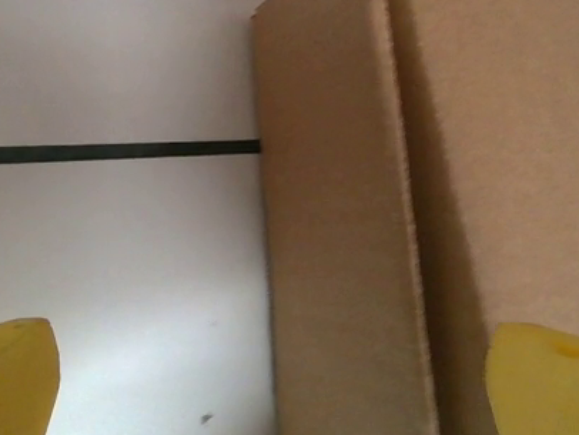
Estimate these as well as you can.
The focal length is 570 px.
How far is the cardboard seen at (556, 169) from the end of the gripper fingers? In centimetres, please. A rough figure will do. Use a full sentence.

The separation between the fingertips and the cardboard seen at (556, 169) measures 9 cm.

